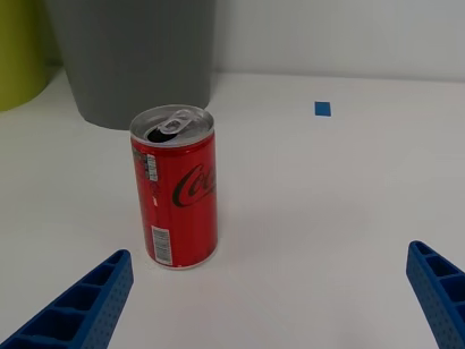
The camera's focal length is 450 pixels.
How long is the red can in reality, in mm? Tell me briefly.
111 mm or so.

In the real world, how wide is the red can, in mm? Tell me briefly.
Just about 49 mm.

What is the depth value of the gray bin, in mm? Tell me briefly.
I'd say 410 mm.

